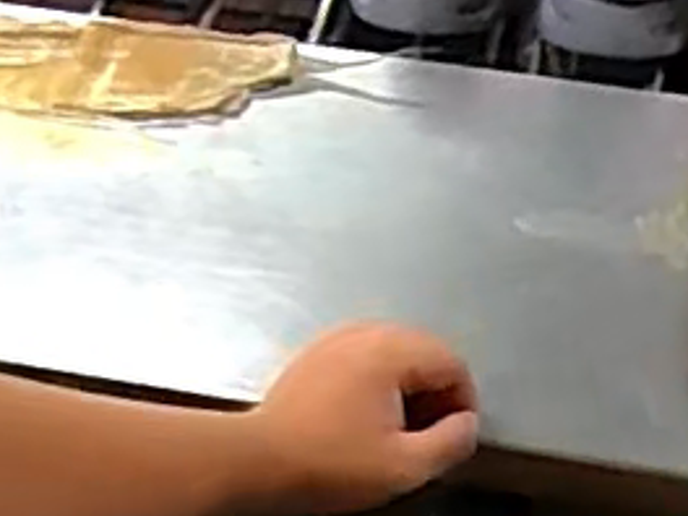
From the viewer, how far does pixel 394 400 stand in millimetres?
682

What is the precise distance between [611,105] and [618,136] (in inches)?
1.05

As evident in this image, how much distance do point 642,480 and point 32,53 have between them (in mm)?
437

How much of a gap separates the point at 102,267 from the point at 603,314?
0.879 ft

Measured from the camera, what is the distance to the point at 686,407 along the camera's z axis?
0.73 m

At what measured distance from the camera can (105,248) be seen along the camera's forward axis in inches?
31.78

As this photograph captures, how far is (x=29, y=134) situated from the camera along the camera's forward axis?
854 millimetres

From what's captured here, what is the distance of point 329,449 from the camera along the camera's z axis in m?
0.66

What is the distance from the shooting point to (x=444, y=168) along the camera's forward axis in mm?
831

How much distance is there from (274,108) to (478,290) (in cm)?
17.5

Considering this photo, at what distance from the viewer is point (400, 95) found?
2.826ft

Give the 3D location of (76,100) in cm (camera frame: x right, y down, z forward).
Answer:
(-15.5, -9.2, 86.3)

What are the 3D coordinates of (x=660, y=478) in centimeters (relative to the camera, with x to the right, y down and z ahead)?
(15.3, 10.6, 71.1)

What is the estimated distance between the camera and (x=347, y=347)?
0.70 metres

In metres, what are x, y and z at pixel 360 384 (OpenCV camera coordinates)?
(0.008, 0.058, 0.680)

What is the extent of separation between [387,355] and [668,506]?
0.16 metres

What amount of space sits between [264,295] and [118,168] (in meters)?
0.12

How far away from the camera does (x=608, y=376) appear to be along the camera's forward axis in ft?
2.41
